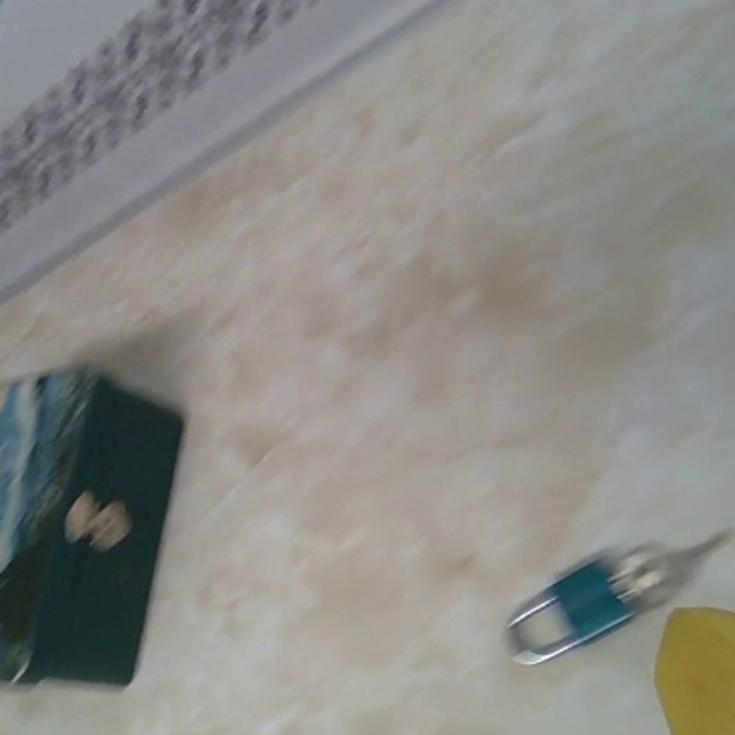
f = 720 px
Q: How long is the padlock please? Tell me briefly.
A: Around 0.082 metres, longest side.
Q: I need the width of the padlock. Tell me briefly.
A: Around 0.025 metres, I'd say.
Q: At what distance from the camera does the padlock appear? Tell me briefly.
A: 0.267 metres or so.
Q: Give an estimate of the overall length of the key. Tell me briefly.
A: It measures roughly 0.088 metres.
